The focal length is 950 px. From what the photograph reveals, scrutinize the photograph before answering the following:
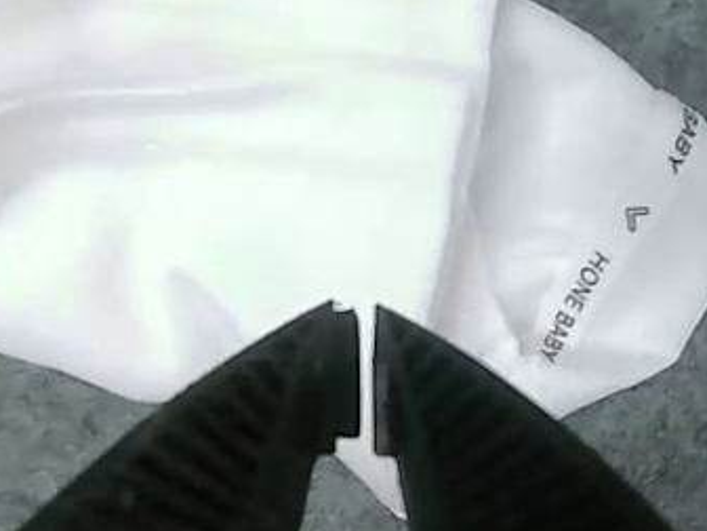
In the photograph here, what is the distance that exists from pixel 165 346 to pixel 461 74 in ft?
0.243

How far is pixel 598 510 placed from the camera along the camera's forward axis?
94 mm

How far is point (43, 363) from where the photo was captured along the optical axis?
0.627 feet

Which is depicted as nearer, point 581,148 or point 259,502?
point 259,502

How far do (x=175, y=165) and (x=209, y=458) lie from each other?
0.078 m

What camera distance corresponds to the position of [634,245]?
17.8 centimetres

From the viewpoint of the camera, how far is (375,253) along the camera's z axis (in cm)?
16.7

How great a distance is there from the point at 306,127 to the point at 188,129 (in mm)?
20

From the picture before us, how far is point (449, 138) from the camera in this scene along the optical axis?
164mm

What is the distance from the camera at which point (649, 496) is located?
22.2 centimetres

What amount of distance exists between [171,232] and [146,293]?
0.013 m

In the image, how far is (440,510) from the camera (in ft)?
0.318

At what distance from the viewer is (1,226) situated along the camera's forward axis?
0.177 metres

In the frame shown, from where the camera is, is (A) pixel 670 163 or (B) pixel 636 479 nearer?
(A) pixel 670 163

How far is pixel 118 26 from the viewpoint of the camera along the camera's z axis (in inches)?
6.29

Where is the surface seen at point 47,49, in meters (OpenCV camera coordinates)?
(-0.050, -0.036, 0.159)

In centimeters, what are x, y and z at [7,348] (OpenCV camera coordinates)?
(-6.6, 1.6, 18.9)

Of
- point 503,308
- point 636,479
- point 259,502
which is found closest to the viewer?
point 259,502

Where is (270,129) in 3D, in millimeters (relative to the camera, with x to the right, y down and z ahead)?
(-15, -24, 167)

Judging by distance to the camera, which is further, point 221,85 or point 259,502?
point 221,85

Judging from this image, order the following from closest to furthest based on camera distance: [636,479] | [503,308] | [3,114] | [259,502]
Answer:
[259,502] < [3,114] < [503,308] < [636,479]

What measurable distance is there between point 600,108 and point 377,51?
0.043 metres
